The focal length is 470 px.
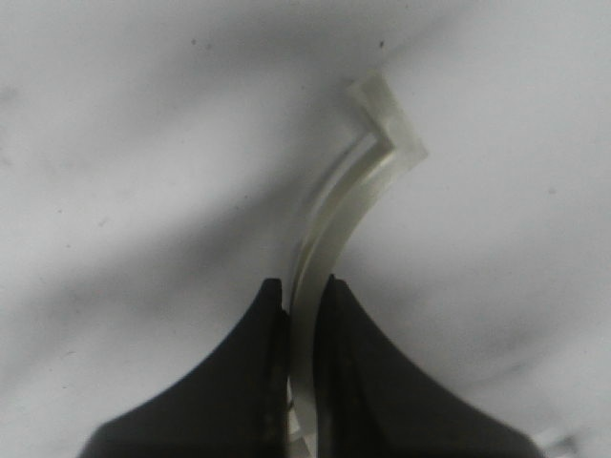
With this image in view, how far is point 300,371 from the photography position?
0.123 metres

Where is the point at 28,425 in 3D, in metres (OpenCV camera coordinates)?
(-0.077, 0.060, 0.131)

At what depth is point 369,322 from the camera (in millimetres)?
100

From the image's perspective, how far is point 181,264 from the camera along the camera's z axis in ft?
0.408

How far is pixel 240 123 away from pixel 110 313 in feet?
0.202

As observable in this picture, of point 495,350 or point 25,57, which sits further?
point 495,350

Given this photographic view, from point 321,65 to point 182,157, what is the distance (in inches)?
1.64

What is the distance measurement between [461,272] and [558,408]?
0.054m

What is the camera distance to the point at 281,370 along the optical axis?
100 millimetres

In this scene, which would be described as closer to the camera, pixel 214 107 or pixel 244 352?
pixel 244 352

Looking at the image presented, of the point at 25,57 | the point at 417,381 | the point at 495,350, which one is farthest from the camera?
the point at 495,350

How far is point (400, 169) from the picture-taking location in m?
0.122

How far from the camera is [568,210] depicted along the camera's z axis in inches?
5.06

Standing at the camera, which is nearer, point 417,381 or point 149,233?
point 417,381

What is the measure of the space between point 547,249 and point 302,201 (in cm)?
6.9

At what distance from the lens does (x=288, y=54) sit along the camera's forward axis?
115mm

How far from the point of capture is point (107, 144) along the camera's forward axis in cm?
11.7

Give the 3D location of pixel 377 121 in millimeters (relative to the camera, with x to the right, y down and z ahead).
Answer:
(18, -22, 119)

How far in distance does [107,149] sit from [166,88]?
0.021 meters

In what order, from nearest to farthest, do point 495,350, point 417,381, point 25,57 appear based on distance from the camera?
point 417,381 < point 25,57 < point 495,350

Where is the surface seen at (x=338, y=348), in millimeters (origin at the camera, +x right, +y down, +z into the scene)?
(6, 28, 94)

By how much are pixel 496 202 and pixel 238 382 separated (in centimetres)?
8.6

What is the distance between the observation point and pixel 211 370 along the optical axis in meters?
0.079
